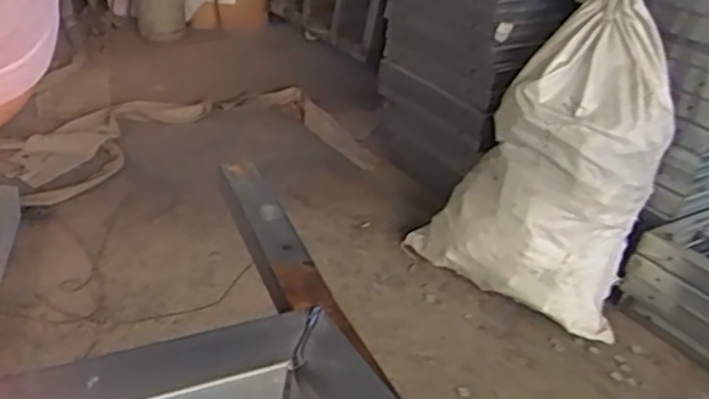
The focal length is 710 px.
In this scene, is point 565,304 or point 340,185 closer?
point 565,304

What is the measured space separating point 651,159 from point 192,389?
171.6 centimetres

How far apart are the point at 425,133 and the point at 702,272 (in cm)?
84.6

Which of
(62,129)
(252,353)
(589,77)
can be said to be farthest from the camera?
(62,129)

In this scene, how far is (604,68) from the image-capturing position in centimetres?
181.0

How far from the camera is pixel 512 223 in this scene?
1.90 m

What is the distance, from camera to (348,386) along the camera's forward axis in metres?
0.39

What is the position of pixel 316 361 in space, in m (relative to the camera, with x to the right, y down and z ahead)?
(-0.023, 0.092, 0.395)

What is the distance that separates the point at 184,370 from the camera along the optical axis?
1.200 ft

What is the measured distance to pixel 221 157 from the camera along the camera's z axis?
2.65 meters

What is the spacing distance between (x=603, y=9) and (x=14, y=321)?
1626 mm

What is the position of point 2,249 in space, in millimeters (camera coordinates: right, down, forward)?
(-897, 127, 1683)

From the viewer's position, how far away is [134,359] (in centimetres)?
36.9

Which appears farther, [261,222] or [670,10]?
[670,10]

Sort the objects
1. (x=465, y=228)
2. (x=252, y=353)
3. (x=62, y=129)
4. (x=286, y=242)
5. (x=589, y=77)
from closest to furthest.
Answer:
1. (x=252, y=353)
2. (x=286, y=242)
3. (x=589, y=77)
4. (x=465, y=228)
5. (x=62, y=129)

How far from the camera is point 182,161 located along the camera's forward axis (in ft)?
8.80

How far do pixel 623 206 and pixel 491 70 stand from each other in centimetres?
53.3

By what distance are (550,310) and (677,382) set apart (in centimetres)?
34.0

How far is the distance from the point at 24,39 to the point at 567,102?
1.62 metres

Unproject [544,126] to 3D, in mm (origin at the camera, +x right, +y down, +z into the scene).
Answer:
(446, -171, 1837)

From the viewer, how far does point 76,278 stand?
5.723ft

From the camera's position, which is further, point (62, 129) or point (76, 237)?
point (62, 129)

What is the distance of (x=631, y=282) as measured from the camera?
6.786ft
